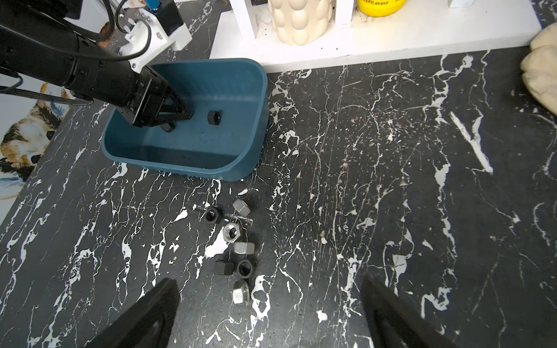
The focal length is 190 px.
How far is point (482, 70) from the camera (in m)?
0.258
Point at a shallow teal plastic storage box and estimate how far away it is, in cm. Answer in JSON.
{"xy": [204, 150], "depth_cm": 31.9}
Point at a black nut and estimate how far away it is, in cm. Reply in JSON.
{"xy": [213, 116], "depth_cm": 31.6}
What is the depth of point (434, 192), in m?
0.224
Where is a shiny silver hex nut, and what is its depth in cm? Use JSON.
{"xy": [240, 293], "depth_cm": 22.0}
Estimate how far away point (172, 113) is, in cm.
33.1
